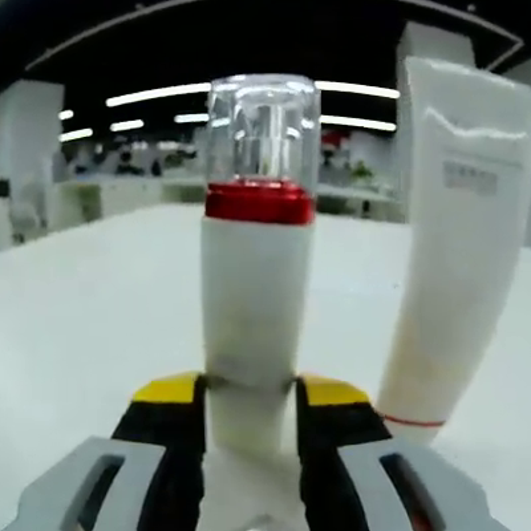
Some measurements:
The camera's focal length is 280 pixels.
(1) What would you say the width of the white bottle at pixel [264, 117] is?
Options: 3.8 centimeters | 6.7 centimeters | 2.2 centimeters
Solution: 3.8 centimeters
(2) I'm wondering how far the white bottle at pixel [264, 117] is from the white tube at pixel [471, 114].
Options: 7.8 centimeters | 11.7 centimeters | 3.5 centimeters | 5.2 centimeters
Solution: 7.8 centimeters
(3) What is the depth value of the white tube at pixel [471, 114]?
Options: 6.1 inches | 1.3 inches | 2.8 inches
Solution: 2.8 inches
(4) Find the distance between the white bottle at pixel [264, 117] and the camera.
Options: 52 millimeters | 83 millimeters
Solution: 83 millimeters
